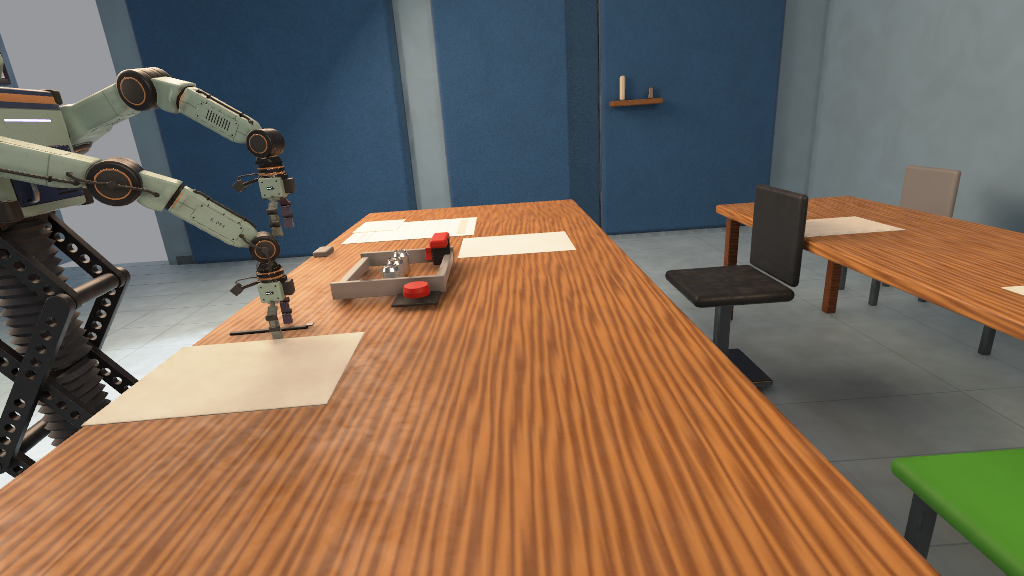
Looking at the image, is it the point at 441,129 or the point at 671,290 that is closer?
the point at 671,290

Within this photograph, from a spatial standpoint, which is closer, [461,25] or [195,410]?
[195,410]

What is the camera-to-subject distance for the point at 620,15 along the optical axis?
4.902 m

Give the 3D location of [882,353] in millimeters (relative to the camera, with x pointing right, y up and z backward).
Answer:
(1910, -338, -2660)

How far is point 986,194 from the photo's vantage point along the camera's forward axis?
352.9 cm

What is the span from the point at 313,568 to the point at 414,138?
199.98 inches

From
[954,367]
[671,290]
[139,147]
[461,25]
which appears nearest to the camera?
[954,367]

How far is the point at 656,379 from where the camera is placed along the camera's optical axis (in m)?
0.984

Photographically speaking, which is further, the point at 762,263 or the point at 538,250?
the point at 762,263

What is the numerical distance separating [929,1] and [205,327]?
585.0 cm

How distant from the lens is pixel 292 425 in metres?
0.911

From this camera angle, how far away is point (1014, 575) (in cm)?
90.1

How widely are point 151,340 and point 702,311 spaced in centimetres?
369.3

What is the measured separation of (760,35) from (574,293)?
4.828 metres

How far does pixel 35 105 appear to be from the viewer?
3.929 ft

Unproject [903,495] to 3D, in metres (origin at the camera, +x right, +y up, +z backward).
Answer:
(1.300, -0.689, -1.713)

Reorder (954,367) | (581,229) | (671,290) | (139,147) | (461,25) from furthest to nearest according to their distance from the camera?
(139,147) > (461,25) > (671,290) > (954,367) > (581,229)

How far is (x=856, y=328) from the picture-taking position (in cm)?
296.6

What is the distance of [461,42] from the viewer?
16.177 ft

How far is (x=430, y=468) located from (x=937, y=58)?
4.913 meters

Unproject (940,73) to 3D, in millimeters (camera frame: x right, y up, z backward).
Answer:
(3175, 1590, -3824)

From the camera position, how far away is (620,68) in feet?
16.559

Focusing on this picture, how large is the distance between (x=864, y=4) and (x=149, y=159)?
6.936 metres
